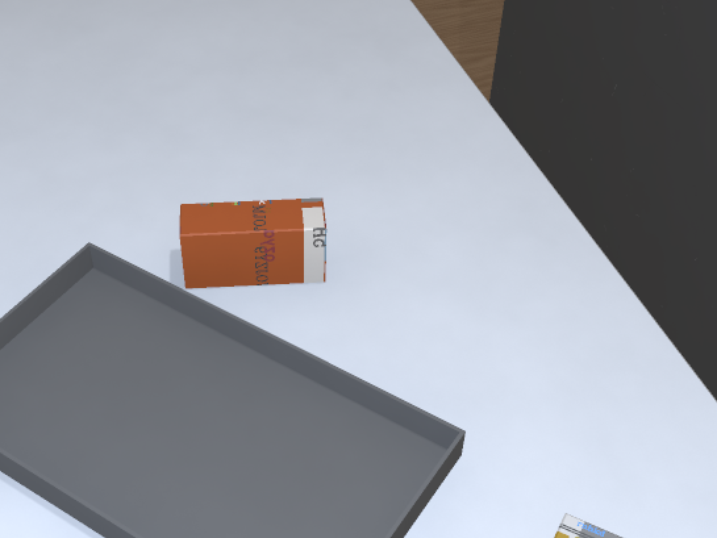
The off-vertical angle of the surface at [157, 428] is 90 deg.
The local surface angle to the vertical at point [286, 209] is 90 deg.
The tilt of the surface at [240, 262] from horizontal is 90 deg.
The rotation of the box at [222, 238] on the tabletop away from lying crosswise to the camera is 6 deg.
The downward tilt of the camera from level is 45 deg.
